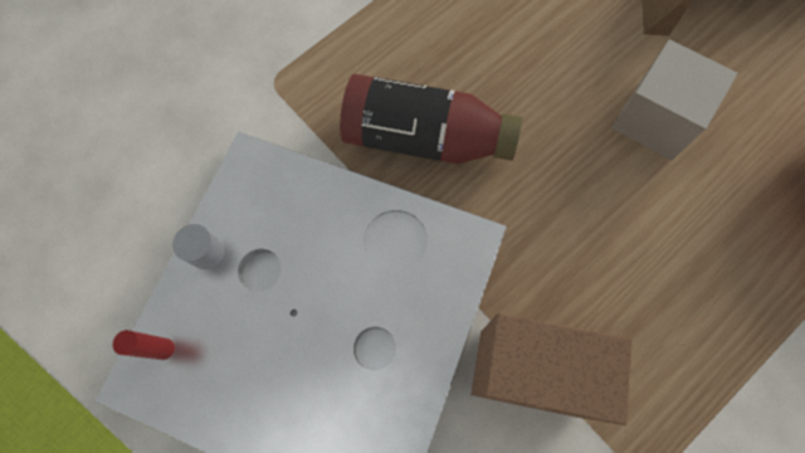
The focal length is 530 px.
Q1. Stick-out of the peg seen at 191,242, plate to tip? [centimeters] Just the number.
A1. 2.3

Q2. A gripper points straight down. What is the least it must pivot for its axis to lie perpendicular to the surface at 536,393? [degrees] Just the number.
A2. 0

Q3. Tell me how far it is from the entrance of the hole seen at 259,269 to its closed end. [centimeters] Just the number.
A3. 1.0

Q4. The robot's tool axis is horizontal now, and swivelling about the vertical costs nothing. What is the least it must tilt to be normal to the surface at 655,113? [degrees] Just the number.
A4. 0

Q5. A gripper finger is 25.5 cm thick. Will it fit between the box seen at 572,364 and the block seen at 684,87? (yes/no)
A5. no

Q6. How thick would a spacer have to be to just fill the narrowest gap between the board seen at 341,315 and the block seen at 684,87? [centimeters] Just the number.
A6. 11.3

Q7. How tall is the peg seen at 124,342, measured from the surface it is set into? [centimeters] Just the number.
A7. 4.6

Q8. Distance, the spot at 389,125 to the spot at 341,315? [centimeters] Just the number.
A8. 12.6

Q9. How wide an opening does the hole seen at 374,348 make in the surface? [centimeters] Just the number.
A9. 2.7

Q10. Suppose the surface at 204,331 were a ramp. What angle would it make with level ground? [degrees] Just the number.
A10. 0

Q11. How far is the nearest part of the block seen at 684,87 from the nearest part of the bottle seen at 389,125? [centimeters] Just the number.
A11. 7.0

